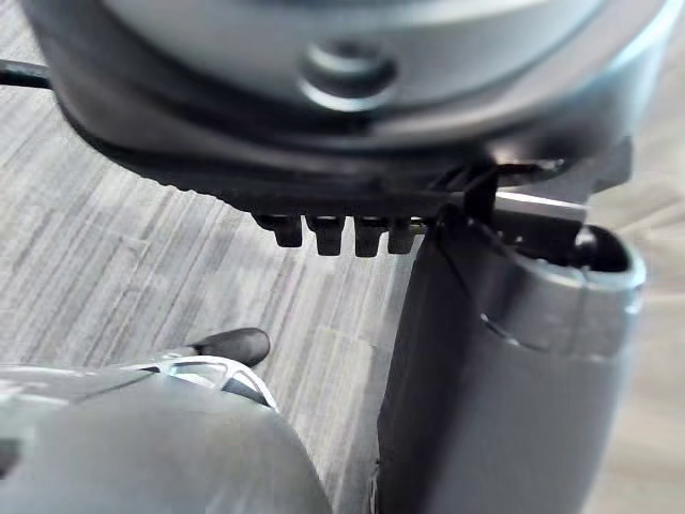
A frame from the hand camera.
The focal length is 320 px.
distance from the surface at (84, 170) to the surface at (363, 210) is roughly 65 cm
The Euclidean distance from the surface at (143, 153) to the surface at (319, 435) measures 58 cm.
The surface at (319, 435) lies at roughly 55 cm from the camera.
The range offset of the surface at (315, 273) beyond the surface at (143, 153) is 55 cm.
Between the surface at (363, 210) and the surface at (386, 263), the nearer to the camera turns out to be the surface at (363, 210).
